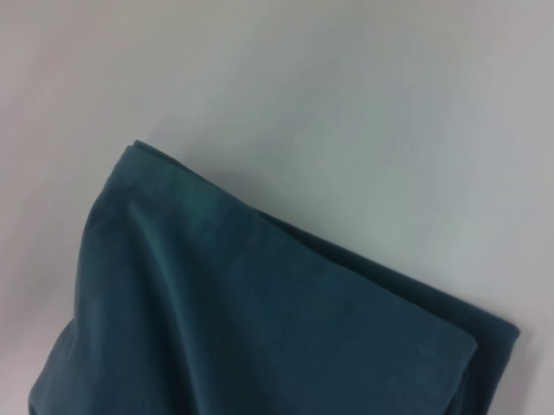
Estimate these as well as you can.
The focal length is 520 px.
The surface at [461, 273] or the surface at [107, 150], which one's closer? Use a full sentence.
The nearer to the camera, of the surface at [107, 150] and the surface at [461, 273], is the surface at [461, 273].
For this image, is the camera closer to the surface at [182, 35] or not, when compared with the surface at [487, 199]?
No
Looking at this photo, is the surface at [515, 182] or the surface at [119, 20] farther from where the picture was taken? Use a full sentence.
Of the surface at [515, 182] and the surface at [119, 20], the one with the larger depth is the surface at [119, 20].
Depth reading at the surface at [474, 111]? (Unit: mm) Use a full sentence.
The surface at [474, 111] lies at roughly 334 mm from the camera.
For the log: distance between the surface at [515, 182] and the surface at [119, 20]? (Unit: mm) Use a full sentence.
The actual distance between the surface at [515, 182] and the surface at [119, 20] is close to 363 mm.
